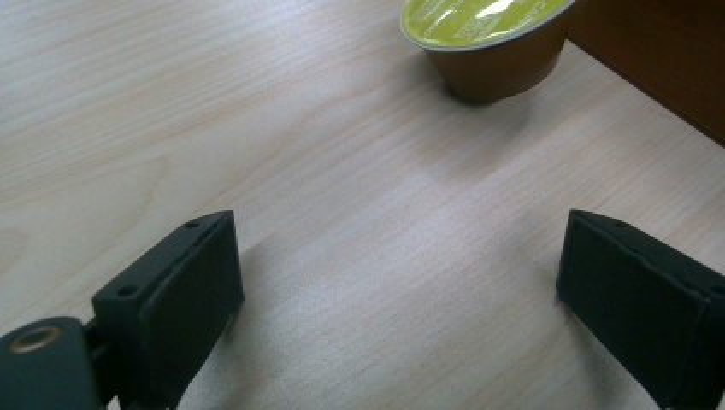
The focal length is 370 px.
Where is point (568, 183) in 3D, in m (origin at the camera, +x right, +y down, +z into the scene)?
(0.068, -0.007, 0.121)

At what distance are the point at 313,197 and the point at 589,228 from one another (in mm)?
76

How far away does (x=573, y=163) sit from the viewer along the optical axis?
12.5cm

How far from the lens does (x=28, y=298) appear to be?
0.344 ft

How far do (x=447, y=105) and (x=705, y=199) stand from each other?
8.8 centimetres

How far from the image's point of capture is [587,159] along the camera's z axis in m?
0.126

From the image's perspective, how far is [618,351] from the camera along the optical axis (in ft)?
0.236

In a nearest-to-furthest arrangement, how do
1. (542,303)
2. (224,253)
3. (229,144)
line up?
(224,253), (542,303), (229,144)

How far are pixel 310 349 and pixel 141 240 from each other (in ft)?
0.204

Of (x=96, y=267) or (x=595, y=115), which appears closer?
(x=96, y=267)

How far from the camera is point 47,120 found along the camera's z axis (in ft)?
0.431

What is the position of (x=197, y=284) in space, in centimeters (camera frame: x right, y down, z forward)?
(-3.2, 1.5, 7.2)

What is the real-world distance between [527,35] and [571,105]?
5.2 centimetres

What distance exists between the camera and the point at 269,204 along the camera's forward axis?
119 millimetres

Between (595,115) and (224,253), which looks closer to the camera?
(224,253)

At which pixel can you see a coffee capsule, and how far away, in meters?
(488, 43), 0.100 meters

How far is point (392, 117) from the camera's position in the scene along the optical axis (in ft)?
0.438

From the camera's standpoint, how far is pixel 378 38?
0.496ft
